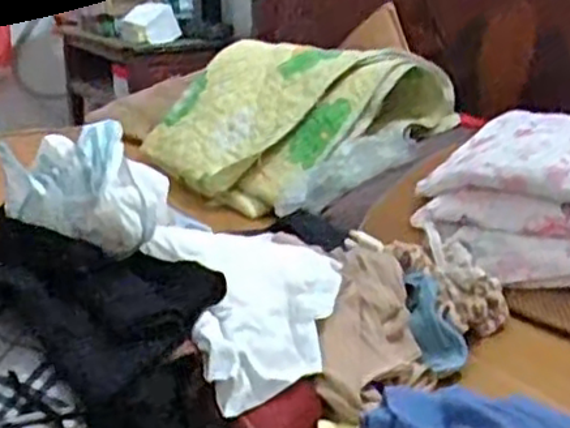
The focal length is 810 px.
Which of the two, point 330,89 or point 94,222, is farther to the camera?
point 330,89

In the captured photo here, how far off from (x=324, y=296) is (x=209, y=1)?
6.536 ft

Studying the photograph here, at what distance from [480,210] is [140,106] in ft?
3.841

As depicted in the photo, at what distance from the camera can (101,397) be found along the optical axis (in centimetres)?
67.5

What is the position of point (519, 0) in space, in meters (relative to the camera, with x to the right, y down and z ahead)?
(0.429, -0.389, 1.476)

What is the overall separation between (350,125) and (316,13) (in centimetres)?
67.9

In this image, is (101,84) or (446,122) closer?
(446,122)

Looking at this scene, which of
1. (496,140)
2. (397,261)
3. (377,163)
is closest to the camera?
(397,261)

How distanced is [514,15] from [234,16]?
134.6 centimetres

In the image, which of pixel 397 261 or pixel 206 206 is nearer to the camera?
pixel 397 261

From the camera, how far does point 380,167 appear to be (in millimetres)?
1328

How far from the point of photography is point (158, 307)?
2.457ft

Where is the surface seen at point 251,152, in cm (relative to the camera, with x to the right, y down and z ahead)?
(-6.2, -11.4, 147.8)

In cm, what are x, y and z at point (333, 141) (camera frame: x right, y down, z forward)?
(8.5, -12.7, 141.7)

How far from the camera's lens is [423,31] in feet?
5.572

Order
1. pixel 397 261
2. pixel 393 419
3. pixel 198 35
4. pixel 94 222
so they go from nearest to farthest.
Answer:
pixel 393 419 → pixel 94 222 → pixel 397 261 → pixel 198 35

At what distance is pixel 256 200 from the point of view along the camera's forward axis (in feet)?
4.751

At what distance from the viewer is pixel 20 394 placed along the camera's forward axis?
0.647 meters

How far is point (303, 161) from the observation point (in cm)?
141.5

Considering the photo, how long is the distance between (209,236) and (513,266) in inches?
16.58

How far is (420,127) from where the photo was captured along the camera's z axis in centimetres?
156.2

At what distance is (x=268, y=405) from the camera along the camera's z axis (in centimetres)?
74.9

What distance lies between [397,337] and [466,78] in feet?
2.826
